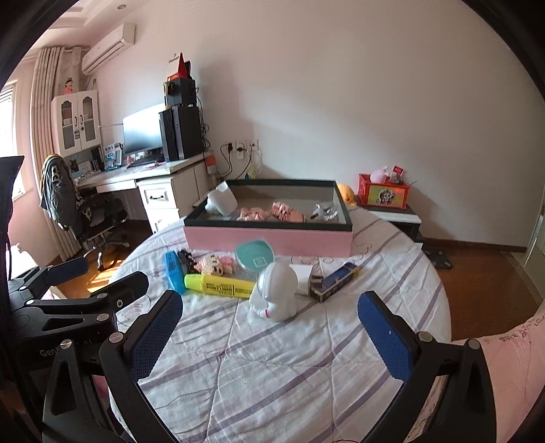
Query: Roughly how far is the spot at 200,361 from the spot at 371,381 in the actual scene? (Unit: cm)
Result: 16.5
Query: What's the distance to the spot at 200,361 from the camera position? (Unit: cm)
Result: 17.3
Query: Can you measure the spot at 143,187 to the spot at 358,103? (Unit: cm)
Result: 147.7
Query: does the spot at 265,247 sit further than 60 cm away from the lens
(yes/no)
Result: No.
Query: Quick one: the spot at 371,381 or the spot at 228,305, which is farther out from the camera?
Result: spot at 228,305
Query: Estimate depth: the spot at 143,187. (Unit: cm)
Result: 110.7
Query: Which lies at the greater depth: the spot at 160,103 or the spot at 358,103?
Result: spot at 160,103
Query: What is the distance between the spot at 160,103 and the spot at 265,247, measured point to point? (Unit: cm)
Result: 176.2
